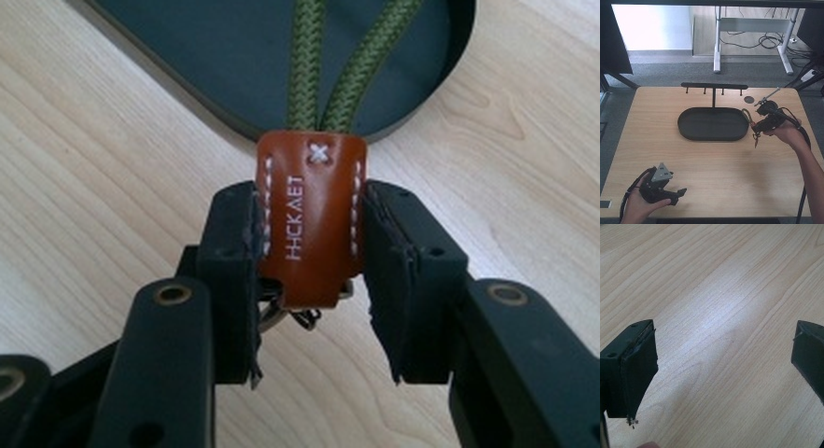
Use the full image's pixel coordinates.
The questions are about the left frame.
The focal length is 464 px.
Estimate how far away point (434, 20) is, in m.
0.25
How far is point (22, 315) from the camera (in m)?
0.23
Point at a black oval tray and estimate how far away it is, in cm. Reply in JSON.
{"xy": [194, 11], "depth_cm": 25.7}
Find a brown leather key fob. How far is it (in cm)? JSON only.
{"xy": [311, 220], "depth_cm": 9.9}
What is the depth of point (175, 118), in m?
0.25
